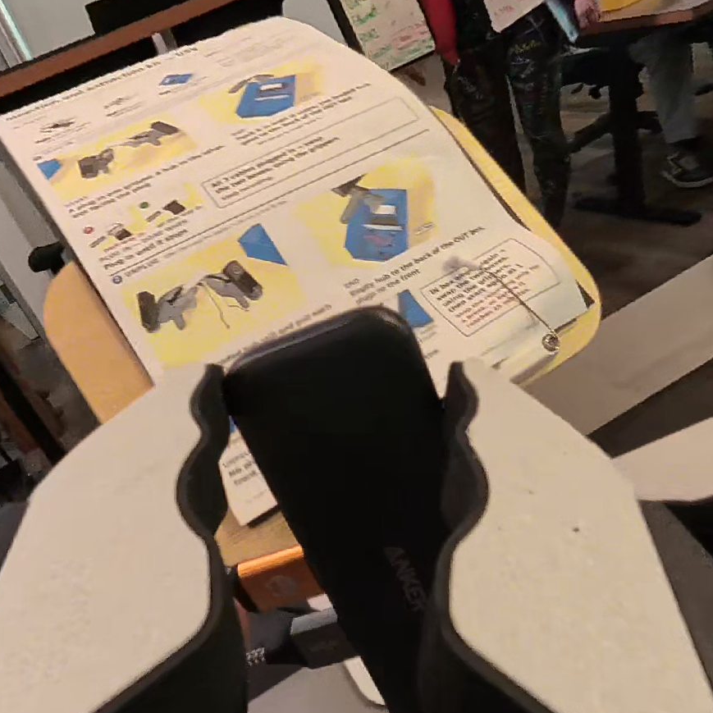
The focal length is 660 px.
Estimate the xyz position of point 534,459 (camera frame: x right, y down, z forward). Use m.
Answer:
(0.026, 0.016, 0.098)

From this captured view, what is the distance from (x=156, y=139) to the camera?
51.0 cm

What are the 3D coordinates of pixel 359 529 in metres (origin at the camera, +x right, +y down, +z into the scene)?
(0.000, 0.037, 0.136)

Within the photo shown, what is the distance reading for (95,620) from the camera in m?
0.070

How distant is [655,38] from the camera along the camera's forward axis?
8.524ft

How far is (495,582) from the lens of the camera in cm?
7.6

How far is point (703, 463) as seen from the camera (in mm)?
180

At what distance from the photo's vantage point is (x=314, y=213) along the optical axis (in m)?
0.475

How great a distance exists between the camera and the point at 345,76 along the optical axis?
55.2 centimetres

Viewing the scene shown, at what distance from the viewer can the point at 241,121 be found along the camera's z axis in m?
0.519

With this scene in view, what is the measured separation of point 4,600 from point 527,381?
410mm

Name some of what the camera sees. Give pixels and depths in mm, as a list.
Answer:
- usb hub [341, 496]: 134 mm
